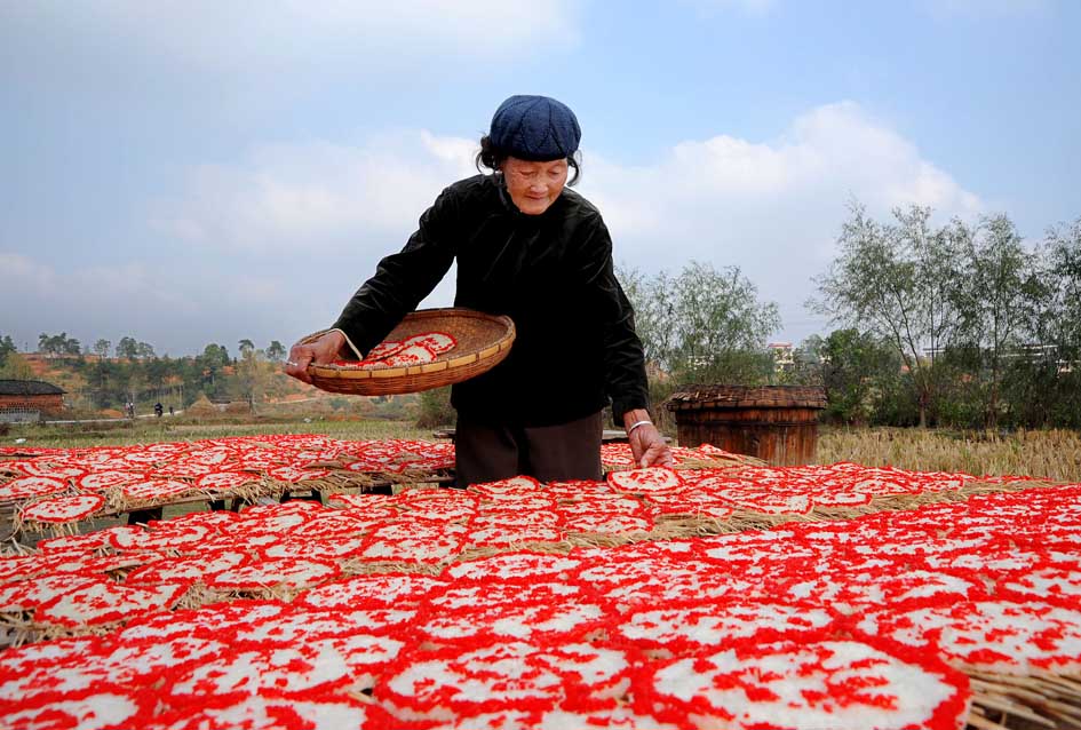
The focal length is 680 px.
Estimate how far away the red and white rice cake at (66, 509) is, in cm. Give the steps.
Opposite edges: (18, 516), (105, 503)
Physical size ≈ 29.5 cm
Size in the image = sqrt((105 - 18)^2 + (516 - 503)^2) = 88 px
Depth = focal length * physical size / size in the image = 680 * 29.5 / 88 = 228.0 cm
